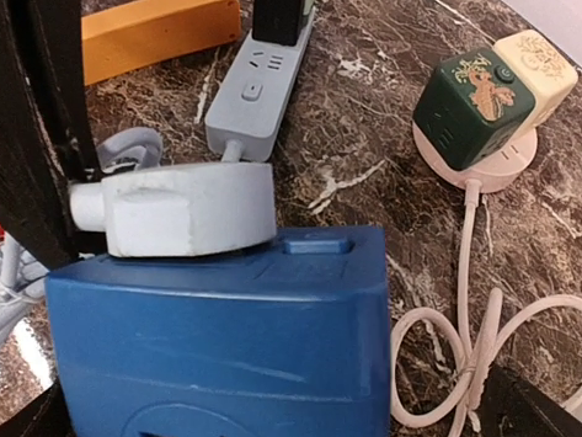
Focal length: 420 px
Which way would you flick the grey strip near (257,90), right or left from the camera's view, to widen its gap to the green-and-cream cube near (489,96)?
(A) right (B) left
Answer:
(B) left
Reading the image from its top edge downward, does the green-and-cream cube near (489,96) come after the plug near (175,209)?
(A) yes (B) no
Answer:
(B) no
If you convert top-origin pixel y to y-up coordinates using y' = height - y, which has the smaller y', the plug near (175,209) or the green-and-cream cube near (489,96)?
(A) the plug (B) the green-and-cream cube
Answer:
(A) the plug
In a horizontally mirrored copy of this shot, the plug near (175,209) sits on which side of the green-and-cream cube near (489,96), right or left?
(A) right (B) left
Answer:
(A) right
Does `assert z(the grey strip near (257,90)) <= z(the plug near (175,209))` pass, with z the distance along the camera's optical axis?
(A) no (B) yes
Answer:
(A) no
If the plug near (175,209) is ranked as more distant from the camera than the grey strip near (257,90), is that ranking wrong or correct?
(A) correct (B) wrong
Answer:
(B) wrong
